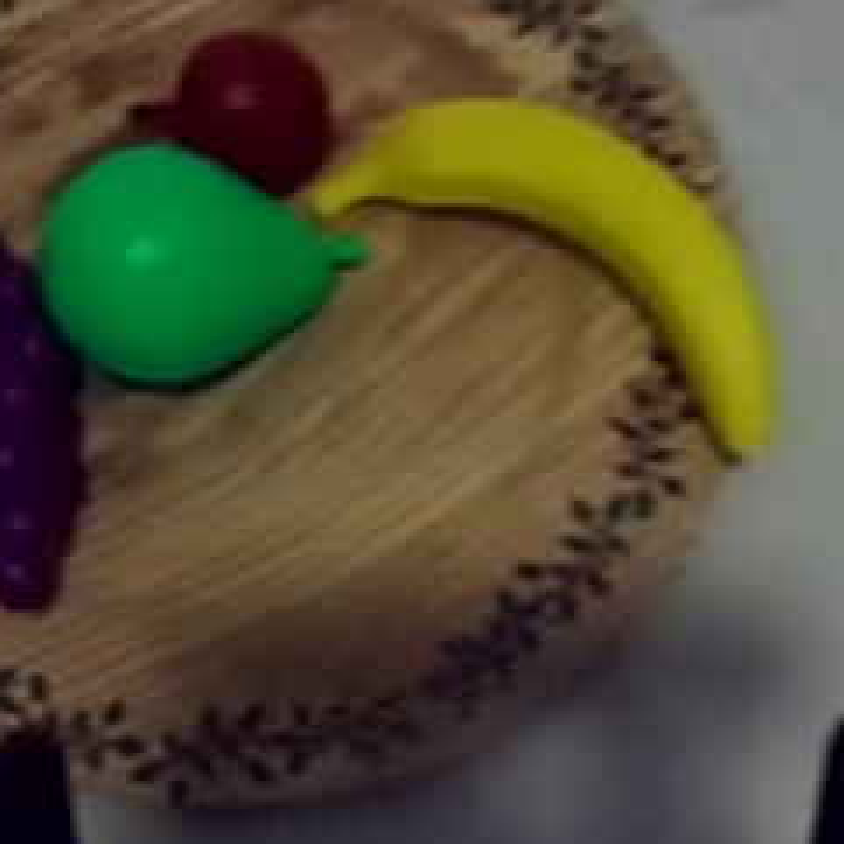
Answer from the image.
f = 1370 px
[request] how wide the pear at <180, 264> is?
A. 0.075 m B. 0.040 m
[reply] A
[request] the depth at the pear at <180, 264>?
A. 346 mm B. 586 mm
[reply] A
